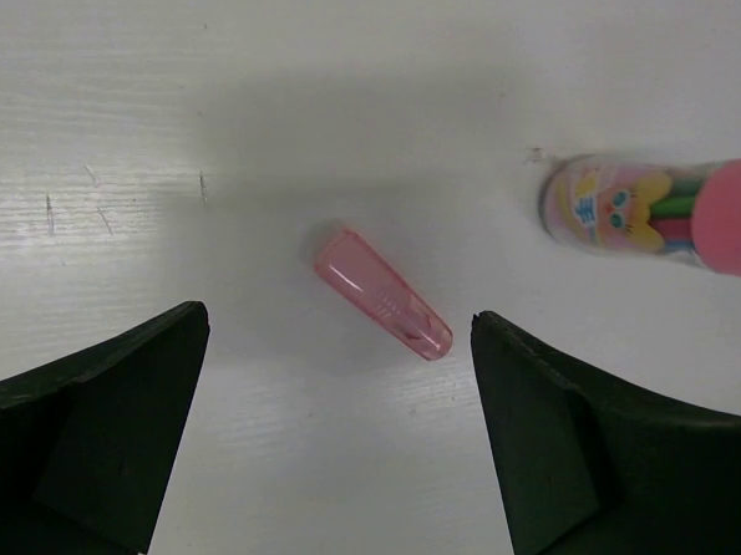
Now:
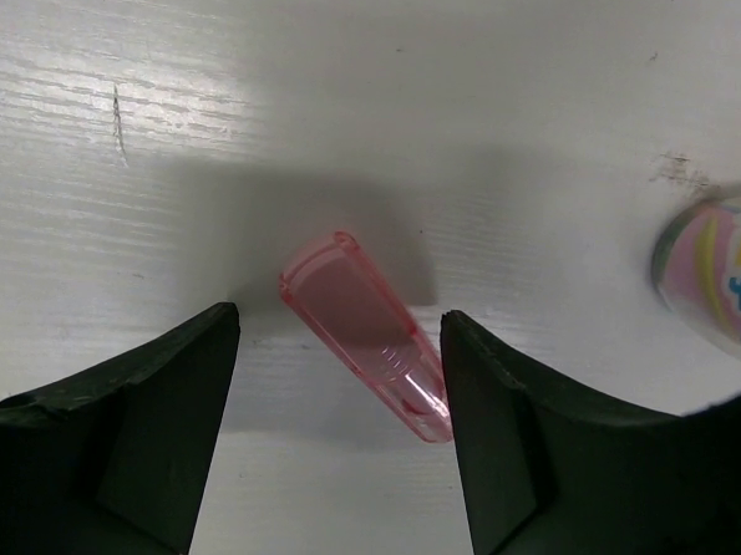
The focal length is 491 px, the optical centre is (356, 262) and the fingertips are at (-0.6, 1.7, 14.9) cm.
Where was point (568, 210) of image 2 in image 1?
[477, 192]
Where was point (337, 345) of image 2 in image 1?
[354, 300]
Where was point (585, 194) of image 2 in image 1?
[485, 180]
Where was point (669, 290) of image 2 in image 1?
[552, 226]
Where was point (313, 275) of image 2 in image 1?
[335, 257]
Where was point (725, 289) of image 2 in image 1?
[574, 214]
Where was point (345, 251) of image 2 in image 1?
[352, 240]
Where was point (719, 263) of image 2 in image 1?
[569, 201]
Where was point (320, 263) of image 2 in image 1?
[338, 249]
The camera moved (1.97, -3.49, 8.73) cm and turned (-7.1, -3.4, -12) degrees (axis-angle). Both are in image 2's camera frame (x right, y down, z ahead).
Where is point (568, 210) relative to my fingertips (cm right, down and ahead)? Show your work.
Same point in image 1: (477, 192)
Lens distortion: small
Without the rotation = (477, 192) rotated by (7.1, 3.4, 12) degrees = (530, 158)
Shift in y = 158 - 210 = -52 px
Pixels from centre = 158 - 262 = -104 px
Depth = (focal length × move down - pixels from centre × move ahead) / shift = (491 × (-3.49) - (-104) × 8.73) / (-52) = (-1713.59 - (-907.92)) / (-52) = -805.67 / (-52) = 15.5 cm
Right of the camera = (x - centre x) × depth / focal length = (568 - 356) × 15.5 / 491 = 6.7 cm
Down from the camera = (y - centre y) × depth / focal length = (210 - 262) × 15.5 / 491 = -1.6 cm
From the fingertips = (right, down, depth) - fingertips = (6.7, -1.6, 15.5) - (-0.6, 1.7, 14.9) = (7.3, -3.3, 0.6) cm
Is that point where the fingertips would close? no
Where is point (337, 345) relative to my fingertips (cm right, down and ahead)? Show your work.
Same point in image 1: (354, 300)
Lens distortion: small
Without the rotation = (354, 300) rotated by (7.1, 3.4, 12) degrees = (381, 241)
Shift in y = 241 - 345 = -104 px
Pixels from centre = 241 - 262 = -21 px
Depth = (focal length × move down - pixels from centre × move ahead) / shift = (491 × (-3.49) - (-21) × 8.73) / (-104) = (-1713.59 - (-183.33)) / (-104) = -1530.26 / (-104) = 14.7 cm
Right of the camera = (x - centre x) × depth / focal length = (337 - 356) × 14.7 / 491 = -0.6 cm
Down from the camera = (y - centre y) × depth / focal length = (345 - 262) × 14.7 / 491 = 2.5 cm
From the fingertips = (right, down, depth) - fingertips = (-0.6, 2.5, 14.7) - (-0.6, 1.7, 14.9) = (0.0, 0.8, -0.2) cm
Is that point where the fingertips would close? yes
